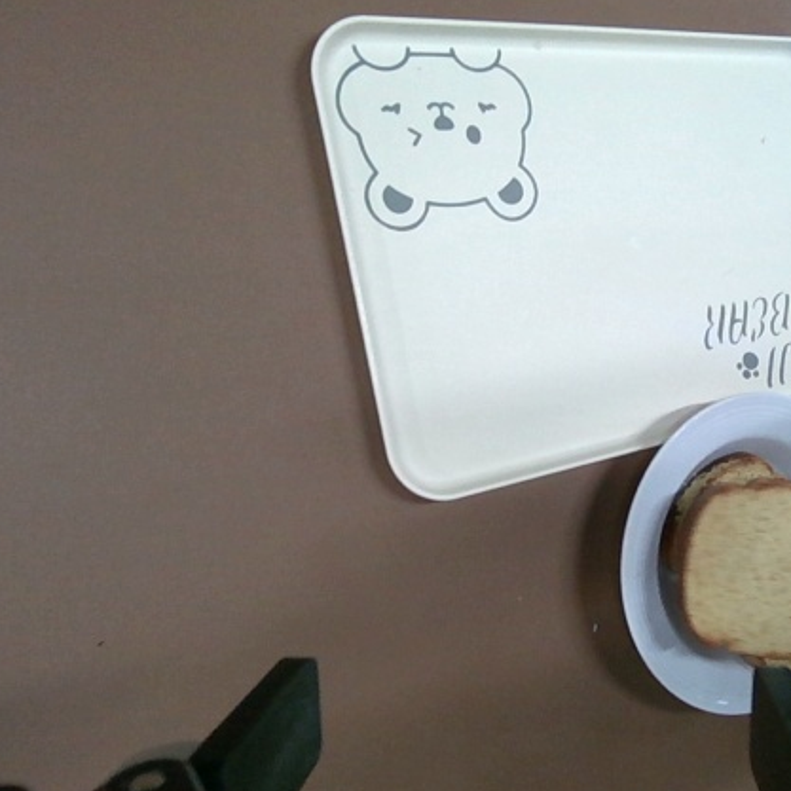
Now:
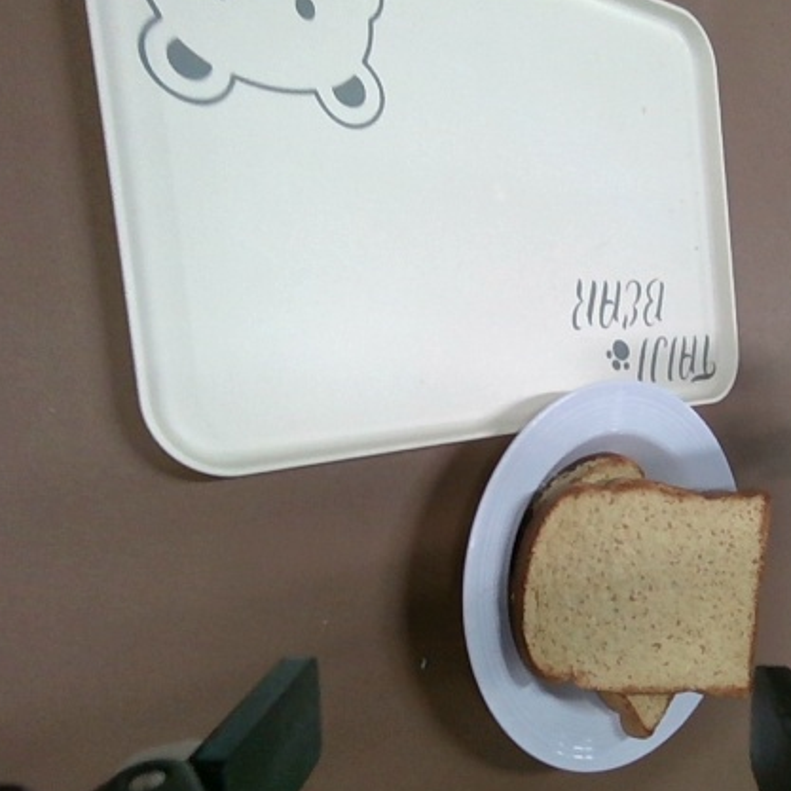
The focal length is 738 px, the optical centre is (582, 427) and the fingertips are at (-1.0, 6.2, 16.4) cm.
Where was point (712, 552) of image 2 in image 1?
out of view
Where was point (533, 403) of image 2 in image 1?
[674, 417]
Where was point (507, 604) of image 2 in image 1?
[659, 582]
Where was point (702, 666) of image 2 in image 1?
out of view
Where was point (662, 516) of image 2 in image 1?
out of view
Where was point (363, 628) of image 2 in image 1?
[548, 602]
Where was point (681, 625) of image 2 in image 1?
out of view
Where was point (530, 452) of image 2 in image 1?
[672, 459]
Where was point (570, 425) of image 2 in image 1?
[707, 434]
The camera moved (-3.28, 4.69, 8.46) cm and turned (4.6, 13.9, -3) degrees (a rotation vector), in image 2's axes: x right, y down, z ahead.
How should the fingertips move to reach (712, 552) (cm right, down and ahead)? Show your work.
Same point in image 1: out of view, so can't triangulate
Depth by eye ≈ 40.4 cm
Right of the camera = (x − centre x) × depth ÷ focal length = (712 − 582) × 40.4 ÷ 738 = 7.1 cm
Down from the camera = (y − centre y) × depth ÷ focal length = (552 − 427) × 40.4 ÷ 738 = 6.8 cm
From the fingertips = (right, down, depth) − fingertips = (7.1, 6.8, 40.4) − (-1.0, 6.2, 16.4) = (8.1, 0.6, 24.0) cm
Is that point where the fingertips would close? no
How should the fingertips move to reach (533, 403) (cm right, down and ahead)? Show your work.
Same point in image 1: (674, 417)
Lens distortion: small
Corrected for the turn = (674, 417) rotated by (-4.6, -13.9, 3) degrees = (493, 477)
Disparity in y = 477 − 403 = 74 px
Pixels from centre = 477 − 427 = 50 px
Depth = (focal length × move down − pixels from centre × move ahead) ÷ disparity = (738 × 4.69 − 50 × 8.46) ÷ 74 = (3461.22 − 423) ÷ 74 = 3038.22 ÷ 74 = 41.1 cm
Right of the camera = (x − centre x) × depth ÷ focal length = (533 − 582) × 41.1 ÷ 738 = -2.7 cm
Down from the camera = (y − centre y) × depth ÷ focal length = (403 − 427) × 41.1 ÷ 738 = -1.3 cm
From the fingertips = (right, down, depth) − fingertips = (-2.7, -1.3, 41.1) − (-1.0, 6.2, 16.4) = (-1.7, -7.5, 24.7) cm
Is that point where the fingertips would close? no
